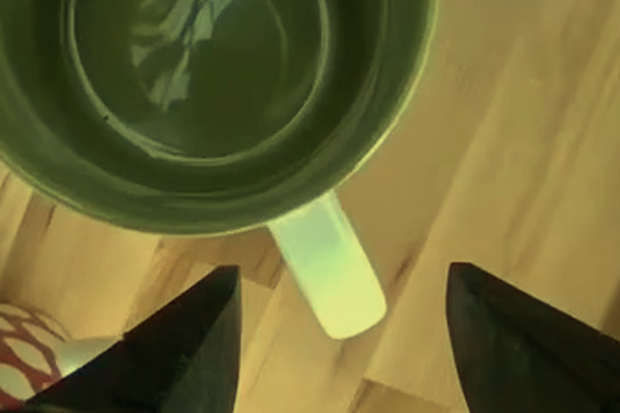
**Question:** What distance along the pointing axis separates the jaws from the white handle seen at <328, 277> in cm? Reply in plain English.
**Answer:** The gripper's remaining advance to be level with the white handle seen at <328, 277> is 1.5 centimeters.

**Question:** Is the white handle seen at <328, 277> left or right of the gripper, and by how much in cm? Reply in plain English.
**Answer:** The lateral move that lines the hand up with the white handle seen at <328, 277> is 0.3 centimeters left.

